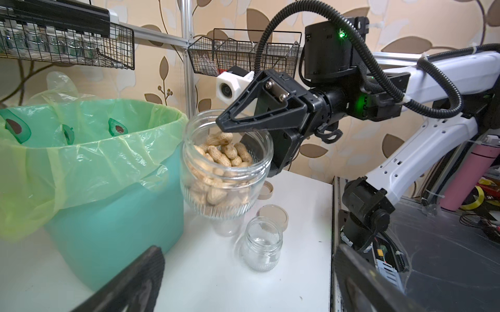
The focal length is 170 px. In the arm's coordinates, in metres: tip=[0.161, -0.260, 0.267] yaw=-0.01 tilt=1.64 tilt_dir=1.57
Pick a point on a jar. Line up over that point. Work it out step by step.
Jar: at (259, 257)
Where the gripper would land: below the picture
Offset right in the picture ≈ 0.039 m
Offset up in the picture ≈ 0.168 m
Picture right, in the arm's axes = (cos(yaw), sin(yaw)) = (cos(-0.01), sin(-0.01)) = (1.000, -0.010)
Picture up, in the arm's axes = (-sin(yaw), cos(yaw)) = (0.010, 1.000)
Move = offset right × picture right + offset up × picture up = 0.039 × (1.000, -0.010) + 0.168 × (0.010, 1.000) = (0.041, 0.168) m
Target = tip + move = (0.161, -0.260) + (0.041, 0.168) = (0.202, -0.092) m
Length of the move = √(0.041² + 0.168²) = 0.173 m
Lined up before moving (within 0.02 m)? 0.173 ≥ 0.02, so no
